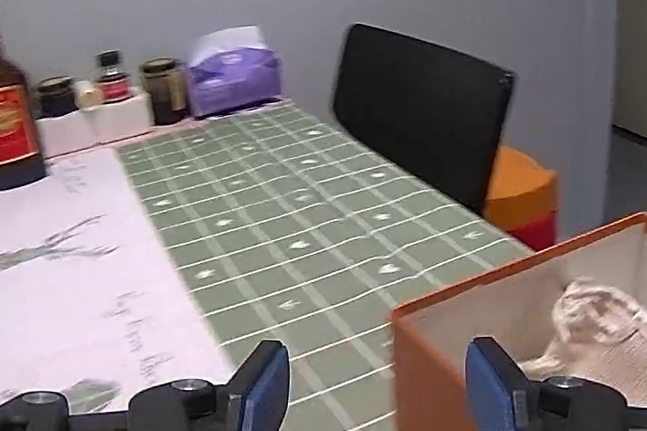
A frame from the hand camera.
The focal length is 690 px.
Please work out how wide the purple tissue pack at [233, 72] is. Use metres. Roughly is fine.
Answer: Around 0.15 m, I'd say.
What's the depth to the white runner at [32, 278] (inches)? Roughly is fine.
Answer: 25 in from the camera.
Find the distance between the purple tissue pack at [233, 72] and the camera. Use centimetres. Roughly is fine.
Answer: Depth: 107 cm.
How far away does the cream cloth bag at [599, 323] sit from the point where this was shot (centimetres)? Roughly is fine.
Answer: Maybe 38 cm.
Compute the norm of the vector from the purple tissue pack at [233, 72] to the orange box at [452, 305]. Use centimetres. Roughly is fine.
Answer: About 78 cm.
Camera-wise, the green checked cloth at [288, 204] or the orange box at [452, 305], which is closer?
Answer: I'd say the orange box.
